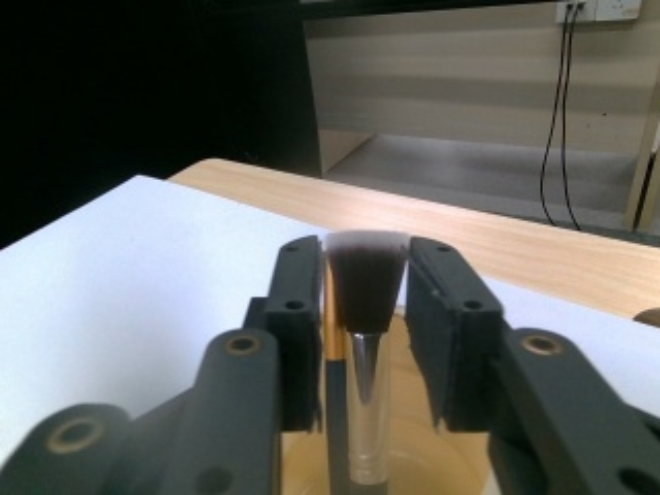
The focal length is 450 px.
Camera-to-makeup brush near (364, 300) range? 0.094 meters
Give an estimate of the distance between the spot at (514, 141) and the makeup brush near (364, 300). 1.434 meters
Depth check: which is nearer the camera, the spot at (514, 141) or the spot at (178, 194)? The spot at (178, 194)
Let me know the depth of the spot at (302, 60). 1.195 meters
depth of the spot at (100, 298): 0.351 meters
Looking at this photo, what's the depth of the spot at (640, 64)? 1.107 meters
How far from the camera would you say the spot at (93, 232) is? 0.443 meters
